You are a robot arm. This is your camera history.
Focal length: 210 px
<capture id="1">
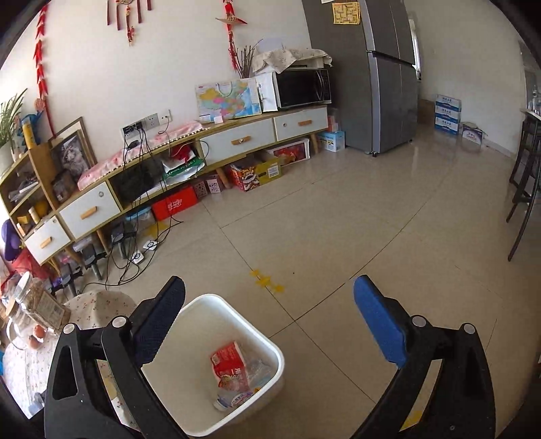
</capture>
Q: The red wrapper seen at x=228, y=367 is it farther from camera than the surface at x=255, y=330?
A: Yes.
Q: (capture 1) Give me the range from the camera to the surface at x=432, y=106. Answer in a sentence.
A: The camera is separated from the surface at x=432, y=106 by 1.899 m.
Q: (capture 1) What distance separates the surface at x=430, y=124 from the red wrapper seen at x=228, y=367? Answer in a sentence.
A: The Euclidean distance from the surface at x=430, y=124 to the red wrapper seen at x=228, y=367 measures 3.360 m.
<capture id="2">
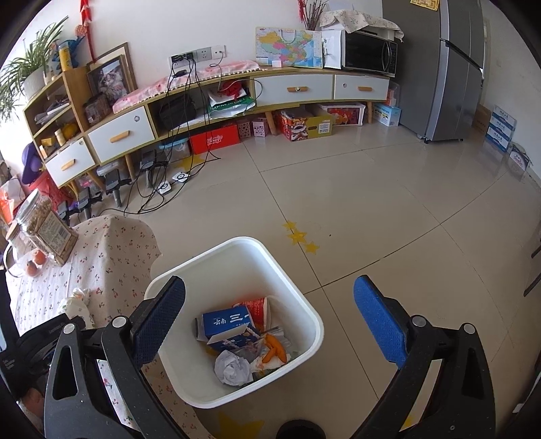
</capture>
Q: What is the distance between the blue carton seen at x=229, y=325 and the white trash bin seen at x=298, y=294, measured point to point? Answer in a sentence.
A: The vector from the blue carton seen at x=229, y=325 to the white trash bin seen at x=298, y=294 has a length of 0.205 m.
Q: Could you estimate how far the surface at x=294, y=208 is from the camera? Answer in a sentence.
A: The camera is separated from the surface at x=294, y=208 by 0.758 m.
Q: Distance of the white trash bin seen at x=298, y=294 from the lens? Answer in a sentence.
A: Measured from the camera, the white trash bin seen at x=298, y=294 is 0.273 m away.
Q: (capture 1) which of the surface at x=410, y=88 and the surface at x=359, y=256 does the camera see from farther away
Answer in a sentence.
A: Between the surface at x=410, y=88 and the surface at x=359, y=256, the more distant from the lens is the surface at x=410, y=88.
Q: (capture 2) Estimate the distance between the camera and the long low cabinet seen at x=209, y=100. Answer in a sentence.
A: Along the camera's viewing axis, the long low cabinet seen at x=209, y=100 is 0.939 m out.
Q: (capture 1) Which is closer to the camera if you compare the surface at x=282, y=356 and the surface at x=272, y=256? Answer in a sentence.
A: In the depth comparison of the surface at x=282, y=356 and the surface at x=272, y=256, the closer one is the surface at x=282, y=356.
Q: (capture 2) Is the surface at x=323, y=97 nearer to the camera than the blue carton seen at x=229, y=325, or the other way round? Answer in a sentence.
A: Of the blue carton seen at x=229, y=325 and the surface at x=323, y=97, the camera is closer to the blue carton seen at x=229, y=325.
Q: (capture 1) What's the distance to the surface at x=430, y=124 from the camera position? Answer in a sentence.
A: Looking through the camera, the surface at x=430, y=124 is about 2.069 m away.
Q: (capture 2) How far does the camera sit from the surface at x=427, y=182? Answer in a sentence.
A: Seen from the camera, the surface at x=427, y=182 lies at a depth of 0.826 m.
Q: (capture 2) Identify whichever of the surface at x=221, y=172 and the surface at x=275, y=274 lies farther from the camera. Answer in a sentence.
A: Of the surface at x=221, y=172 and the surface at x=275, y=274, the one sitting further away is the surface at x=221, y=172.
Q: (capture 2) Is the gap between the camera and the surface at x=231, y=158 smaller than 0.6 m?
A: No.
